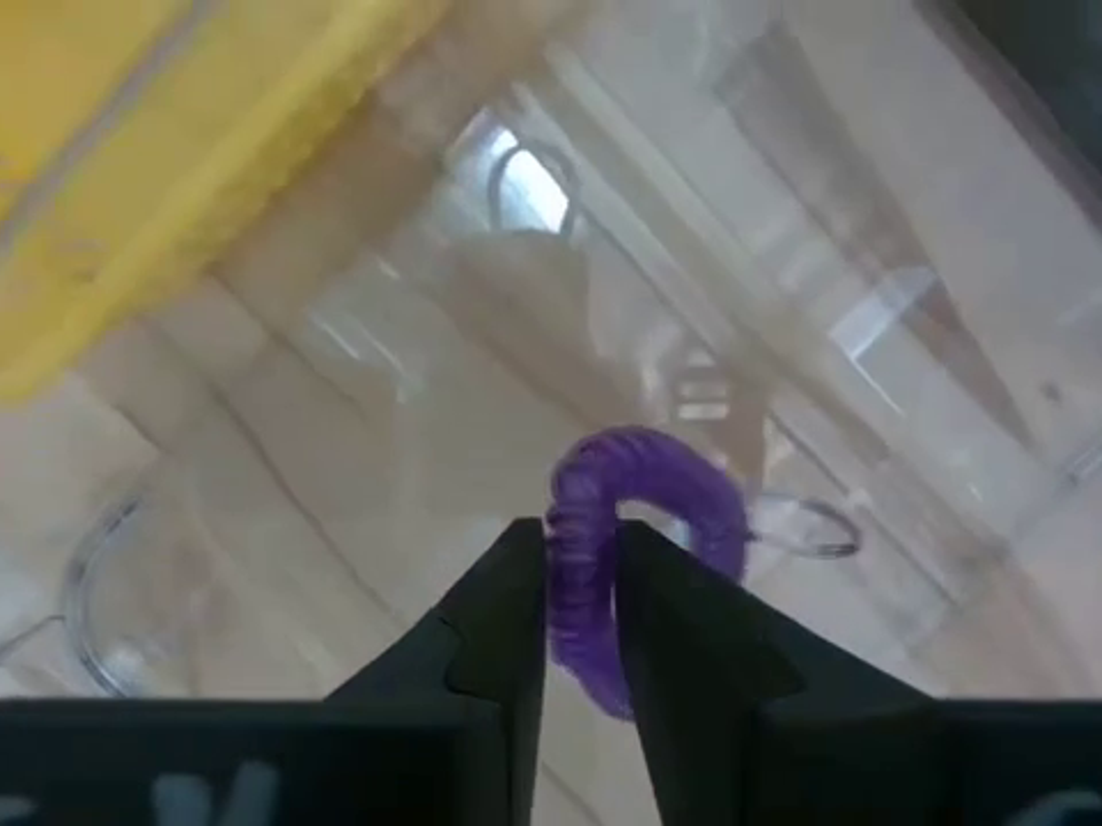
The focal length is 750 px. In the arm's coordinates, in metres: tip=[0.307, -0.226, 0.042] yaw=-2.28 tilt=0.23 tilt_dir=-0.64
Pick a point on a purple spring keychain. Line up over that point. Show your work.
Purple spring keychain: pixel (584, 535)
Spot straight below the gripper: (579, 543)
Error right in the picture: about 0.001 m
Error up in the picture: about 0.002 m
Picture right, in the arm's axes = (cos(yaw), sin(yaw)) = (cos(-2.28), sin(-2.28)) = (-0.651, -0.759)
Picture up, in the arm's axes = (-sin(yaw), cos(yaw)) = (0.759, -0.651)
Move = error right * picture right + error up * picture up = 0.001 * (-0.651, -0.759) + 0.002 * (0.759, -0.651) = (0.001, -0.002) m
New position = tip + move = (0.307, -0.226) + (0.001, -0.002) = (0.308, -0.228) m
Length of the move = sqrt(0.001^2 + (-0.002)^2) = 0.002 m
Lined up already (within 0.02 m)? 0.002 < 0.02, so yes
